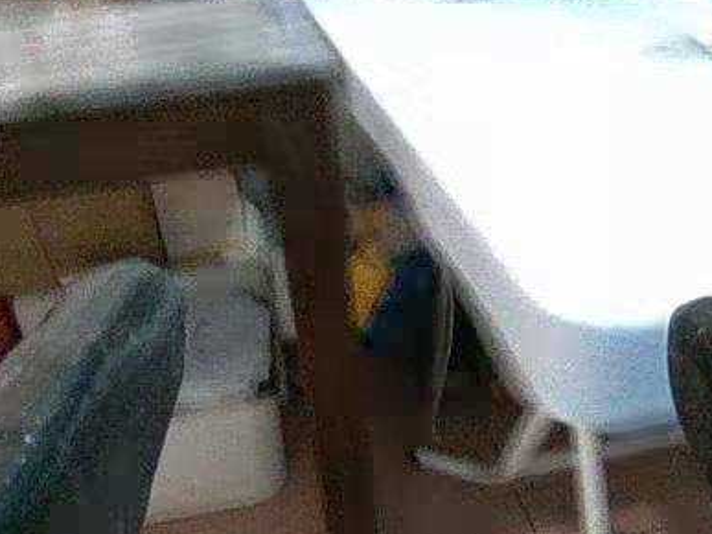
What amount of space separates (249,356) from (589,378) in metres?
0.807

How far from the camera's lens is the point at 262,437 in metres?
1.066

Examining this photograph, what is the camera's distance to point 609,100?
43.8 centimetres

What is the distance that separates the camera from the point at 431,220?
383 mm

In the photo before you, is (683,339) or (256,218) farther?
(256,218)

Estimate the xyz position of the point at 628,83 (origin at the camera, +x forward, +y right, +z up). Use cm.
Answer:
(46.4, 17.1, 11.5)

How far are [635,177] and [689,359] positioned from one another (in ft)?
0.861

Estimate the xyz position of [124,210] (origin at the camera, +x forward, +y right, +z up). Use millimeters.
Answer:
(1126, -347, 84)

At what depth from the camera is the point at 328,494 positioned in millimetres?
871

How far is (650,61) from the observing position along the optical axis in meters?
0.501

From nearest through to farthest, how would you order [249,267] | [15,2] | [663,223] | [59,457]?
[59,457] → [663,223] → [15,2] → [249,267]

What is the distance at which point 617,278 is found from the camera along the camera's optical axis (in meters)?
0.263

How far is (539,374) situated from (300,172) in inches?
16.43

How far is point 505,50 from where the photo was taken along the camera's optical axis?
22.12 inches

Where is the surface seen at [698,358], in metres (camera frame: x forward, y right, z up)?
(0.093, 0.043, -0.012)

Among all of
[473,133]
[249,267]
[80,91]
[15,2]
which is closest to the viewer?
[473,133]

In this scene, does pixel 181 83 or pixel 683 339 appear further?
pixel 181 83

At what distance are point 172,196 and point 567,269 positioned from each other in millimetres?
968

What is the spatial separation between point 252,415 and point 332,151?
51.1cm

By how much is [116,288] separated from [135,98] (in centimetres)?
52.2

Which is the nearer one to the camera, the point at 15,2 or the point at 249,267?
the point at 15,2

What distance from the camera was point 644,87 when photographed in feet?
1.487

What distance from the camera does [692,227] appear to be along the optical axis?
0.292 meters
